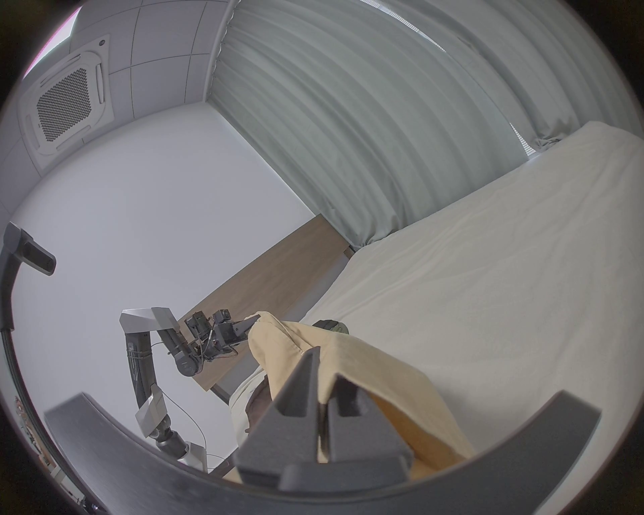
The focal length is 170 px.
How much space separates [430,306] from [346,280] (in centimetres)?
69.3

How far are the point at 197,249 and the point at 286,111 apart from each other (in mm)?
1241

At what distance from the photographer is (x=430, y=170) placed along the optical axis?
0.857m

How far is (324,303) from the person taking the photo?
1019 millimetres

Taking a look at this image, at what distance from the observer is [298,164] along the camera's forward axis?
4.459 ft

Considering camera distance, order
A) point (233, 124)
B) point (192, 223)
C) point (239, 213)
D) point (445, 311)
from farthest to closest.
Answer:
point (233, 124), point (239, 213), point (192, 223), point (445, 311)

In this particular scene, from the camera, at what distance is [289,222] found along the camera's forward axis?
1428 millimetres

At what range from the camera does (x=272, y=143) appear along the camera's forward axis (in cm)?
135.7

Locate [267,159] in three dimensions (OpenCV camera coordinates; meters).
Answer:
(-0.511, -0.936, 1.474)

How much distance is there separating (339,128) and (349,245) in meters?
0.944

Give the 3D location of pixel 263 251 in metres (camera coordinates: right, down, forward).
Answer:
(-0.420, -0.044, 1.232)

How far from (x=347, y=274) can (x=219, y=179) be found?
4.229 ft

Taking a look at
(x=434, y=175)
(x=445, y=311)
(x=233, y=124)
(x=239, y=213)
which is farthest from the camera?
(x=233, y=124)

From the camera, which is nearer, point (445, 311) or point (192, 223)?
point (445, 311)

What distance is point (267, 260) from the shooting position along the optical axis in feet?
3.823

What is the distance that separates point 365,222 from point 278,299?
2.878 feet

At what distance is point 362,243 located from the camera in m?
1.467

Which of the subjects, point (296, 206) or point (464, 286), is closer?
point (464, 286)

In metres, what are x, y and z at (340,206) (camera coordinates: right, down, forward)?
(0.159, -0.430, 1.404)

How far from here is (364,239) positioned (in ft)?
4.744

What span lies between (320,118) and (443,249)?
3.651 ft

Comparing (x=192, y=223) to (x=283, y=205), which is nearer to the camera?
(x=192, y=223)

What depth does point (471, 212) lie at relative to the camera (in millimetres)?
610
